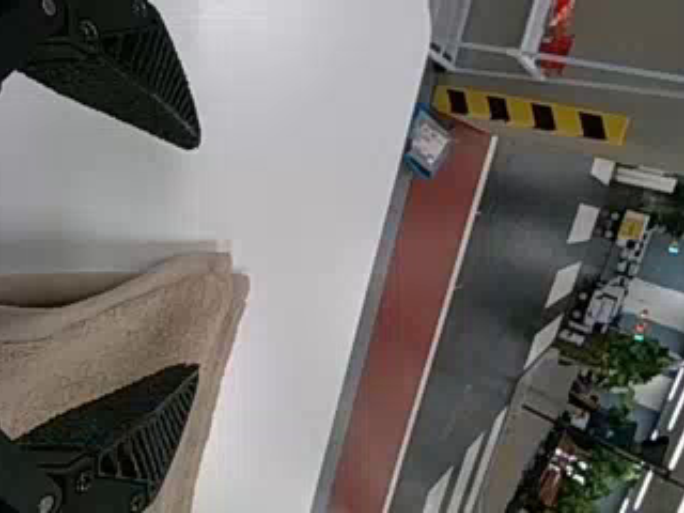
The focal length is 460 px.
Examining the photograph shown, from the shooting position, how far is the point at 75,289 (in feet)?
0.81

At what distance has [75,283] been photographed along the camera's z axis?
0.800 ft

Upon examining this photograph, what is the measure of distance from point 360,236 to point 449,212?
7.579 feet

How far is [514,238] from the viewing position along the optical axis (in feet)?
12.83

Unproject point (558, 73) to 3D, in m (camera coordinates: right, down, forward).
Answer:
(0.773, -0.651, 1.580)

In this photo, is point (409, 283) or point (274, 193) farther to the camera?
point (409, 283)

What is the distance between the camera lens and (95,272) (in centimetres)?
26.0

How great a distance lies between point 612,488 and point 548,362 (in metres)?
6.16

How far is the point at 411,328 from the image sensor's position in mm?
2777

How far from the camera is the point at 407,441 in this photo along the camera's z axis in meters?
3.33

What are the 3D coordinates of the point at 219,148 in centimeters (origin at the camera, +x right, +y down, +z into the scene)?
(-7.6, -6.7, 29.4)

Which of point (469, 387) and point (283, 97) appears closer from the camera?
point (283, 97)

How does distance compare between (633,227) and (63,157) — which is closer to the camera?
(63,157)

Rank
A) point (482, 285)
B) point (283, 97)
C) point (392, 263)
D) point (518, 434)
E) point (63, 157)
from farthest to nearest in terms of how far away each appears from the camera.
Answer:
point (518, 434) → point (482, 285) → point (392, 263) → point (283, 97) → point (63, 157)

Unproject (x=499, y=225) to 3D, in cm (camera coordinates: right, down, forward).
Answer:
(120.3, -23.7, 345.2)

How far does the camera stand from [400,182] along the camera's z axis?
6.871ft

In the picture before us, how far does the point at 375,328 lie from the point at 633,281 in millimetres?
13736

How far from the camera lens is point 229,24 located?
273mm

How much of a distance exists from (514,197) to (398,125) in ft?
11.18

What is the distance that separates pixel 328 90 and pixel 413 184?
6.243 ft

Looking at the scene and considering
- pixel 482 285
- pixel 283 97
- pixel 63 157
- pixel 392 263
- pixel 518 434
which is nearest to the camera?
pixel 63 157

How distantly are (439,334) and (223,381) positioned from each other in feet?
9.67

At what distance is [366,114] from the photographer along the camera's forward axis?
0.39 meters
